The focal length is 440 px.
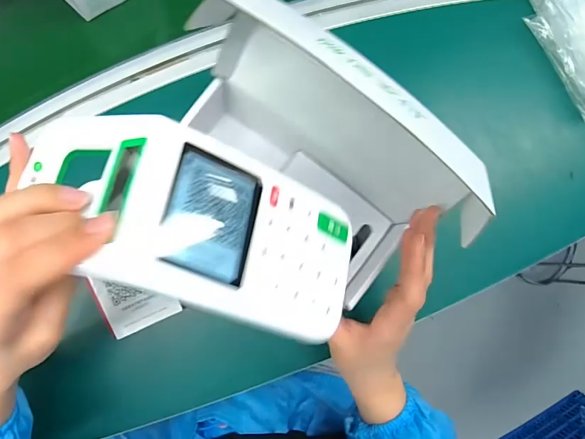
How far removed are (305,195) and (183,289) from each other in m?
0.084

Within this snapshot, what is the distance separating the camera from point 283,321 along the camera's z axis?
0.658ft

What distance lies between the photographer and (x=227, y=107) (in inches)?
15.27

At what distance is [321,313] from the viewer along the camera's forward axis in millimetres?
213

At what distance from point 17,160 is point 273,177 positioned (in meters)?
0.126

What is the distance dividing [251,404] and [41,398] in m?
0.219

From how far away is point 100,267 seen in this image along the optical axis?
16.0cm

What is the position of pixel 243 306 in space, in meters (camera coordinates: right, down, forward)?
(-0.021, 0.038, 0.189)

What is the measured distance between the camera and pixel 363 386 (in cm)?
35.1

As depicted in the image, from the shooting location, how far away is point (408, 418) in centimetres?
35.0

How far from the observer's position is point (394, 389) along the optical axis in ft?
1.166

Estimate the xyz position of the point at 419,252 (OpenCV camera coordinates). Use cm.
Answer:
(8.1, 1.8, 26.9)

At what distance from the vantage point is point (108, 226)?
0.531ft

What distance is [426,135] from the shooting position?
22.2 centimetres

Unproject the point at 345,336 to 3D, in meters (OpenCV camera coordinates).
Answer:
(0.043, 0.088, 0.328)

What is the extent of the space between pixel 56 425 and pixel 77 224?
30.4cm
